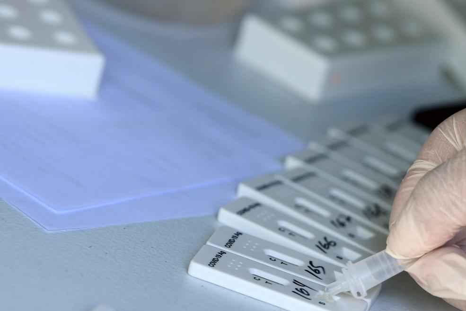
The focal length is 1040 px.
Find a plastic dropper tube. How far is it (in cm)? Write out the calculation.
Pixel: (367, 274)
Edges: (325, 291), (409, 260)
Span in the image = √((409 - 325)² + (291 - 260)²) = 90 px
Actual span ≈ 3.4 cm
Distance from the camera = focal length · actual span / span in the image = 1040 · 3.4 / 90 = 39.3 cm
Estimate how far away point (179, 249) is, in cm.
40.9
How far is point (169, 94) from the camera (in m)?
0.536
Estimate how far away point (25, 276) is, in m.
0.369
